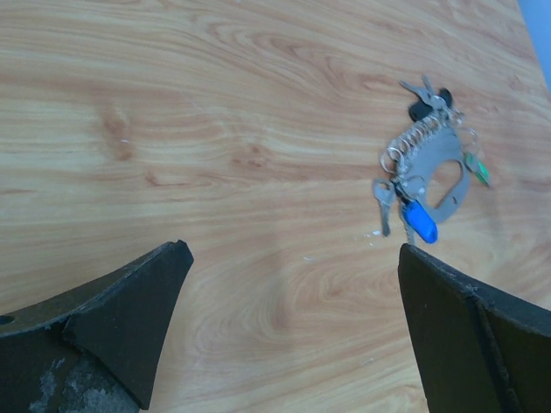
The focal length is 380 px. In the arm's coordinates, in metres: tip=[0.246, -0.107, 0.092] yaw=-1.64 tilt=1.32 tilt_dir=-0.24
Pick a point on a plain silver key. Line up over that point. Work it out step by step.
Plain silver key: pixel (384, 190)
Spot straight below the gripper: (201, 283)
Error right in the image ≈ 0.161 m
Error up in the image ≈ 0.099 m
Image right, in the arm's axes = (cos(yaw), sin(yaw)) = (cos(-1.64), sin(-1.64)) = (-0.069, -0.998)
Image up, in the arm's axes = (-sin(yaw), cos(yaw)) = (0.998, -0.069)
Move = error right × image right + error up × image up = 0.161 × (-0.069, -0.998) + 0.099 × (0.998, -0.069) = (0.088, -0.168) m
Target = tip + move = (0.246, -0.107) + (0.088, -0.168) = (0.334, -0.275) m
Length of the move = √(0.088² + (-0.168)²) = 0.190 m
Lined up to begin with (within 0.02 m)? 0.190 ≥ 0.02, so no
